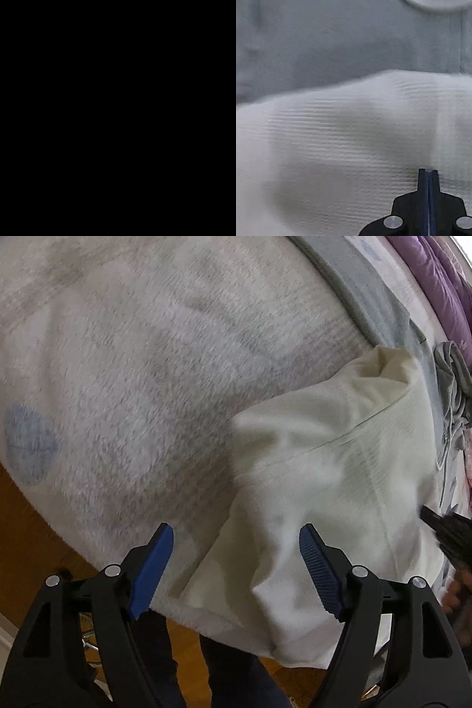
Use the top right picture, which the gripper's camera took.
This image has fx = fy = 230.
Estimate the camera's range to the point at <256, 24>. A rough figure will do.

22 centimetres.

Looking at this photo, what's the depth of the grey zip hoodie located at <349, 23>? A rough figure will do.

Maybe 17 centimetres.

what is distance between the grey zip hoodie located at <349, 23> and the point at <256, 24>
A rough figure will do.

It comes to 12 centimetres.

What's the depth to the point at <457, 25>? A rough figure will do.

Roughly 13 centimetres.

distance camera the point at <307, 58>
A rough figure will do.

Around 19 centimetres.

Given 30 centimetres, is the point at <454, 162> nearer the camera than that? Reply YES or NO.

YES

